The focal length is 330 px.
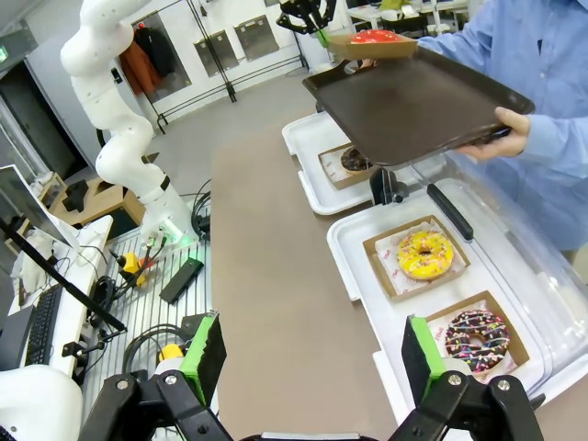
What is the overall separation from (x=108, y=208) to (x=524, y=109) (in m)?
2.60

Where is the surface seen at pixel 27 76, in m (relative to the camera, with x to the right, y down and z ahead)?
(-3.759, -2.131, 3.220)

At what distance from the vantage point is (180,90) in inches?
154.65

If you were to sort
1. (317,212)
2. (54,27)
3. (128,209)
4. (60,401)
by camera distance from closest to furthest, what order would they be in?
(60,401) → (317,212) → (128,209) → (54,27)

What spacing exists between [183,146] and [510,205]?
11.205ft

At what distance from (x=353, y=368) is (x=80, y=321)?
83.0cm

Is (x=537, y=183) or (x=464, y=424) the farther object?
(x=537, y=183)

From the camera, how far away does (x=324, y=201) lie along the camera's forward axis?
0.72 m

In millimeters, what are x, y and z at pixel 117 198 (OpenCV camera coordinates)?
(-1389, -231, 2354)

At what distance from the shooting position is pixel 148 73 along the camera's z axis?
11.561 ft

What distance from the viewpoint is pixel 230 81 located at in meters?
3.98

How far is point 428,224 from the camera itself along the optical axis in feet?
1.85

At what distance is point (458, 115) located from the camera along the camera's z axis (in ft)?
1.45

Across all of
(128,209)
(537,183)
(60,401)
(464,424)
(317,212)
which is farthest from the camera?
(128,209)

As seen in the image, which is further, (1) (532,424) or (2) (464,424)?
(2) (464,424)

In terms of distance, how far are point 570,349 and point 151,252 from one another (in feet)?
3.60

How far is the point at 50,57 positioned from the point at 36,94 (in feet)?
3.24

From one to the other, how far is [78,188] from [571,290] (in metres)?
3.20

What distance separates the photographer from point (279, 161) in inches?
35.85

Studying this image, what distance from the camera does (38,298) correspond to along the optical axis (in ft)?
3.17

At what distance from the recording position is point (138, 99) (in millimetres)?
3786

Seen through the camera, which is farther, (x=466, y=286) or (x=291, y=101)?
(x=291, y=101)

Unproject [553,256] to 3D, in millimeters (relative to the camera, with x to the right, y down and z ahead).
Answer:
(424, 46, 429)
